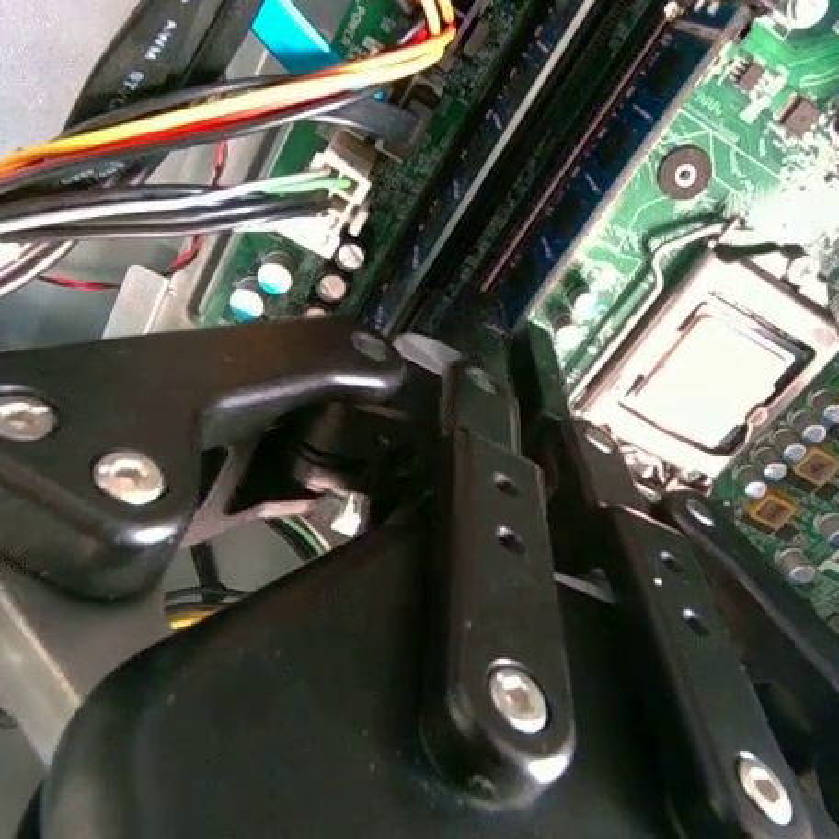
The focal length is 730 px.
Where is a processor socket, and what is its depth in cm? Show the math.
Position in the image: (701, 374)
Endpoints: (629, 444), (790, 287)
Span in the image = sqrt((790 - 629)^2 + (444 - 287)^2) = 225 px
Actual span: about 5.5 cm
Distance from the camera = focal length * actual span / span in the image = 730 * 5.5 / 225 = 17.8 cm
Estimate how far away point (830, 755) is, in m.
0.087
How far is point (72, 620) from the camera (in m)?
0.068
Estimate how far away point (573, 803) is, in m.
0.066
